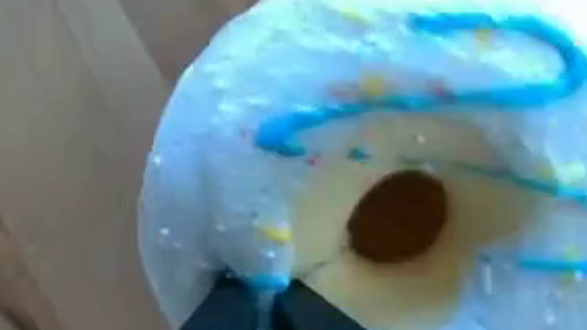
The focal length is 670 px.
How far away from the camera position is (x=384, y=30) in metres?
0.10

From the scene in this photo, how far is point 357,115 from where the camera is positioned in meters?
0.10

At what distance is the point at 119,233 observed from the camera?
130 millimetres

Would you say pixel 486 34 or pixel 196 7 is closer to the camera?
pixel 486 34

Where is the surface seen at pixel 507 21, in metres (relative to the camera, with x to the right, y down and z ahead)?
(0.030, -0.020, 0.100)

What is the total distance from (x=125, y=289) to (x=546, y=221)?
0.08 m

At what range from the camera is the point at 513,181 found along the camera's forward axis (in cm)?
11.0

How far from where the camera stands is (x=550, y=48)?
101 millimetres

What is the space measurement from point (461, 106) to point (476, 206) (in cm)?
2.2

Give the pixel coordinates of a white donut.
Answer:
(440, 169)

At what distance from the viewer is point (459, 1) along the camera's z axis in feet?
0.33

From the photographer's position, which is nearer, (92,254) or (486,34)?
(486,34)

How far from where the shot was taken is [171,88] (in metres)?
0.13

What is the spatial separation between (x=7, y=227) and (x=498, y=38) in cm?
9.7

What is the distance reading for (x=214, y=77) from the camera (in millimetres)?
101

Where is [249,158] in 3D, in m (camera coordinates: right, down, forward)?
(-0.007, -0.001, 0.101)

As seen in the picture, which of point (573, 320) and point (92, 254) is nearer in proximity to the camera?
point (573, 320)
